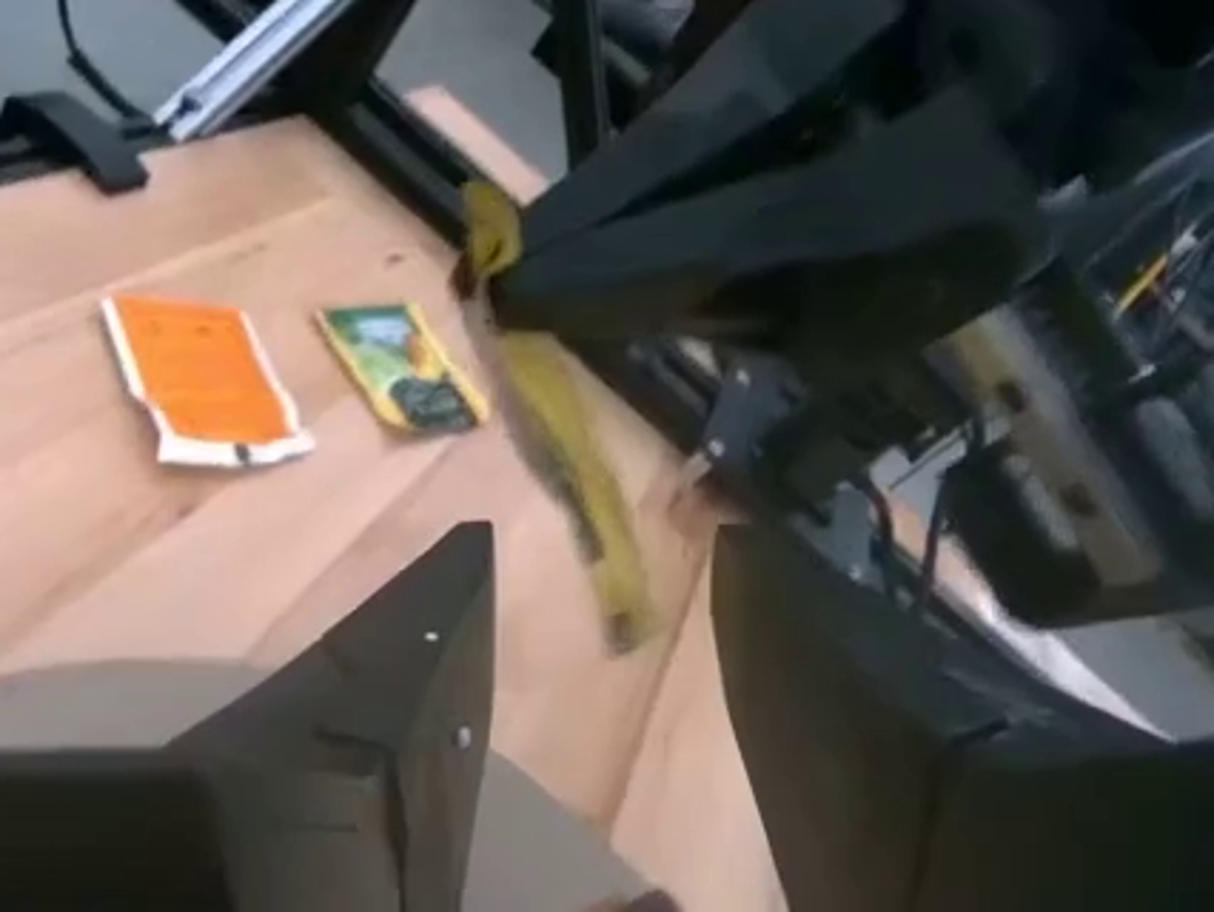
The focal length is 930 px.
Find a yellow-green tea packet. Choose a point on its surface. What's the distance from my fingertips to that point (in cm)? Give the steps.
Where the fingertips would meet: at (617, 561), depth ≈ 10.9 cm
Yellow-green tea packet: at (426, 397), depth ≈ 42.5 cm
Forward = object depth - fingertip depth = 42.5 - 10.9 = 31.6 cm
Right of the fingertips ≈ -5.7 cm
Down from the fingertips ≈ -2.1 cm
Straight-line distance = √(forward² + right² + down²) = √(31.6² + (-5.7)² + (-2.1)²) = 32.2 cm
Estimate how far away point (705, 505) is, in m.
0.519
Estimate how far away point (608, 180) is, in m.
0.132
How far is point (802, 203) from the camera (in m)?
0.135
